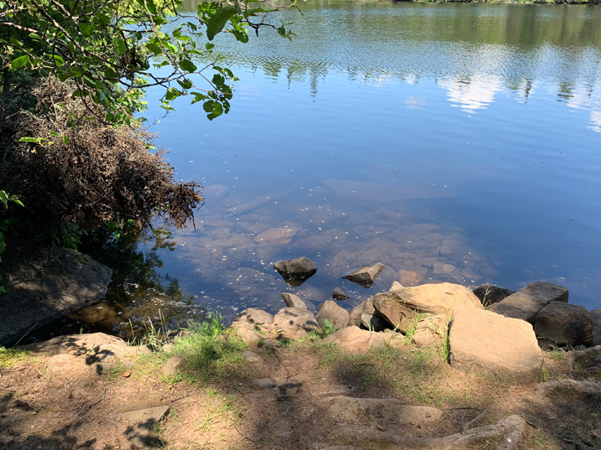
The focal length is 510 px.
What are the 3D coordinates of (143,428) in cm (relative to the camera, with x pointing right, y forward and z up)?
(-122, 393, -159)

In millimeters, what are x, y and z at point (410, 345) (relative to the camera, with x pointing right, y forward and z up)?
(1216, 5599, -1343)

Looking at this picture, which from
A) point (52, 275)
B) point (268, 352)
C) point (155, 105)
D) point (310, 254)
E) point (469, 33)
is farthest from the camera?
point (469, 33)

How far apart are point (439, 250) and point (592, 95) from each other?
54.2ft

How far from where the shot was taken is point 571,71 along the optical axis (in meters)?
26.7

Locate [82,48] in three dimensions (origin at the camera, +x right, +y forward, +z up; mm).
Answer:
(-1448, 3368, 1176)

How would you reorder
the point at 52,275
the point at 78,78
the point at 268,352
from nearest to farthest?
the point at 78,78
the point at 268,352
the point at 52,275

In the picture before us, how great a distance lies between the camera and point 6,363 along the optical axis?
4.81 metres

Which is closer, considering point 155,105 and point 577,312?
point 577,312

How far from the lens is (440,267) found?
9.98 metres

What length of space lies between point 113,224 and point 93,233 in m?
1.11

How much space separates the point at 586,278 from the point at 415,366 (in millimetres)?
6504

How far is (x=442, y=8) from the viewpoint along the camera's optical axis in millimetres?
64304

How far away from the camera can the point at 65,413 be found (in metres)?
4.18

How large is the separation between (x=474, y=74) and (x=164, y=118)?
16467mm

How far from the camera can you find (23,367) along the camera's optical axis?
4.80 m

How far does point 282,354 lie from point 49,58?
3845 millimetres

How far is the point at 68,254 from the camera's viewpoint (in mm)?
8474

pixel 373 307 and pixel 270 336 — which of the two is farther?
pixel 373 307

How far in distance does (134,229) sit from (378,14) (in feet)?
161

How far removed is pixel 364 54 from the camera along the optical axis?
102ft

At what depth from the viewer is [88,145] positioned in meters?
7.18

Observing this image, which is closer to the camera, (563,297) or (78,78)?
(78,78)
